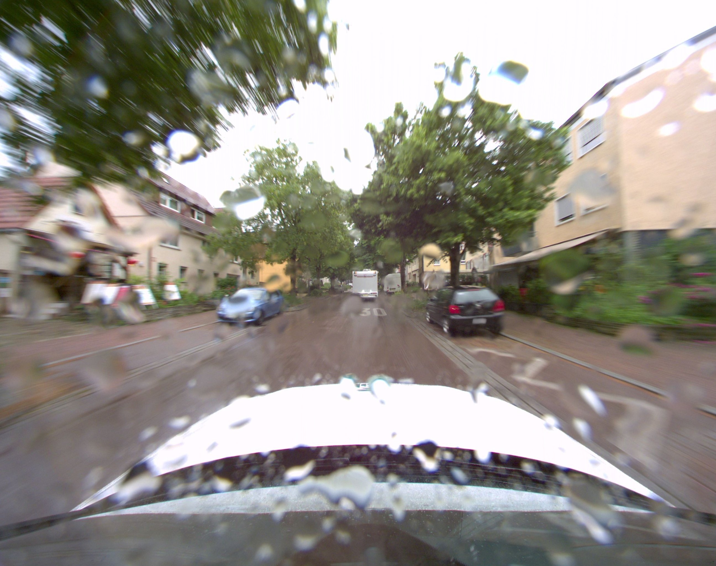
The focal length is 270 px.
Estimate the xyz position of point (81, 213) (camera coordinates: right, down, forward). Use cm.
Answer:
(-1252, -296, 1191)

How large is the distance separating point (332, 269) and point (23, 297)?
30.5m

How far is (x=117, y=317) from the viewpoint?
31.9 ft

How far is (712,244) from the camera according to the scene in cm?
895

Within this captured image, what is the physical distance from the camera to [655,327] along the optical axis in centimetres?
615

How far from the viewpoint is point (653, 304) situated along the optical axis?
703 cm

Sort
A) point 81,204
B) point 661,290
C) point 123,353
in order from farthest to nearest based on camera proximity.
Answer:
point 661,290 > point 123,353 > point 81,204

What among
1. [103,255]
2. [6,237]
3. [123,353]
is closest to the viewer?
[123,353]

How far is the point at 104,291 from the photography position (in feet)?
33.4

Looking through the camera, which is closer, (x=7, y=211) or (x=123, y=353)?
(x=123, y=353)

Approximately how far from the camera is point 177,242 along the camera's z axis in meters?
18.3

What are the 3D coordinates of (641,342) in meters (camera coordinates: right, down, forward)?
(6.20, 1.35, 5.95)

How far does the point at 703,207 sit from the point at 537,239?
6486mm

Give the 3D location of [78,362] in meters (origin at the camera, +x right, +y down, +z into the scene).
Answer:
(-5.70, 1.60, 5.37)

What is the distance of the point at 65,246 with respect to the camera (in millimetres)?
11244

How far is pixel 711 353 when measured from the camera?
16.6 ft

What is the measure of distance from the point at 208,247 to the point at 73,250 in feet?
24.4

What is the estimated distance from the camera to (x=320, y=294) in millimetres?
28898

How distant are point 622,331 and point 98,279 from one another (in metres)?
18.1

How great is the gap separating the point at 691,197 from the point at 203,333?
18.9 metres

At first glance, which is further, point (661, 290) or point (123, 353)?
point (661, 290)

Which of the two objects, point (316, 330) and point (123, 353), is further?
point (316, 330)

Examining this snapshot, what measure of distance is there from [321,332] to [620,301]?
8678 mm
